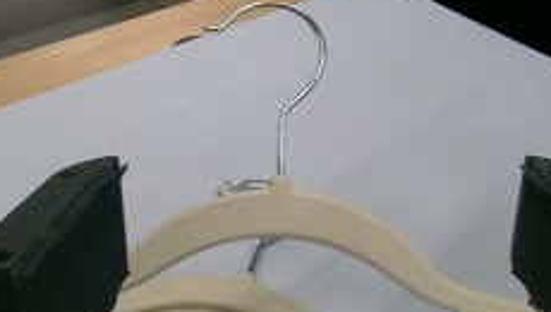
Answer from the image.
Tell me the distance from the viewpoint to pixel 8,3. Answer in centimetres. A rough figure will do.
167

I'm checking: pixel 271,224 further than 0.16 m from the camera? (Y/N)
Y

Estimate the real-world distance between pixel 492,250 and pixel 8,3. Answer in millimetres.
1777

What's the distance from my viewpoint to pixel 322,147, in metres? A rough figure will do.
0.37

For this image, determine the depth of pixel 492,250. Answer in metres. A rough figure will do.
0.32

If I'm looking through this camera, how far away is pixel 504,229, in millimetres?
331

